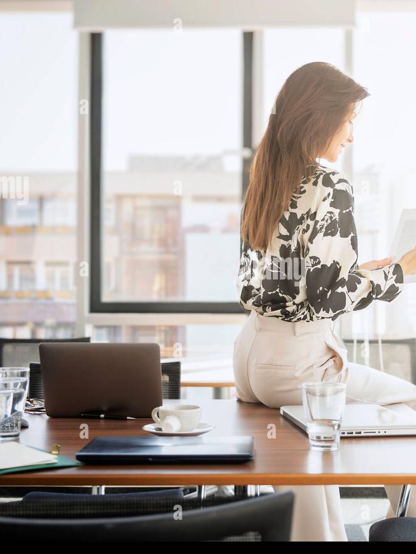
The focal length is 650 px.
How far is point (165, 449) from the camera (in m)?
1.237
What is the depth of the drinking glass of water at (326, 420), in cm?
132.0
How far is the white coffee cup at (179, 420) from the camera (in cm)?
143.8
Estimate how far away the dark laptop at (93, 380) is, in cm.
159.7
